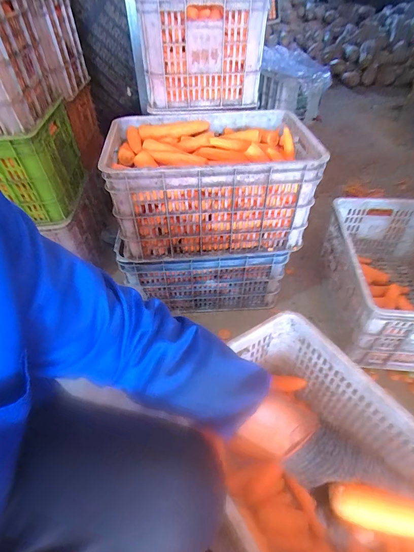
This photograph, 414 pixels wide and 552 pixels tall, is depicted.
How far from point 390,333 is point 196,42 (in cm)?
100.7

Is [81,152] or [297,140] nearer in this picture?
[297,140]

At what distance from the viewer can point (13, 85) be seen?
756mm

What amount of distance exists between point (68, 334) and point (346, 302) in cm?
86.8

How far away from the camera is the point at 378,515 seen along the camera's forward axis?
1.009 feet

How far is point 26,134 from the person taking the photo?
795 mm

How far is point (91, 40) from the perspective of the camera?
1376 mm

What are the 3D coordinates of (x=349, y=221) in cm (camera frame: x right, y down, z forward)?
(53.7, -20.5, 115.8)

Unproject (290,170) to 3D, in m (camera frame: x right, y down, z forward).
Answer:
(0.193, -0.243, 0.710)

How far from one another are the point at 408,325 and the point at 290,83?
5.960 feet

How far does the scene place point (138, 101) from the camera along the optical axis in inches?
58.11

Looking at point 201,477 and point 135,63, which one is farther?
point 135,63

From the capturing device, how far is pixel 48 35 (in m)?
0.998

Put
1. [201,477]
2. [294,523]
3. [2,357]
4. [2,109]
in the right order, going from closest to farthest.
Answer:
[2,357]
[201,477]
[294,523]
[2,109]

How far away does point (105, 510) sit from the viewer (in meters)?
0.287

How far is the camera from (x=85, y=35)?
1.362 metres

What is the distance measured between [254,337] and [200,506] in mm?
434

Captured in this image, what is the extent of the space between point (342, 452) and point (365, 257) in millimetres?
1083

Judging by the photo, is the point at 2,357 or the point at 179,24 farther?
the point at 179,24

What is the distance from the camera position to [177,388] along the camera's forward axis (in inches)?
14.58

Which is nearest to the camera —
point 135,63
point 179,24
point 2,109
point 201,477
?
point 201,477

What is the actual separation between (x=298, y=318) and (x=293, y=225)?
0.874 feet

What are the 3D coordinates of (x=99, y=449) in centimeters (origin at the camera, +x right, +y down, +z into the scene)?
(-10.7, 17.2, 30.6)
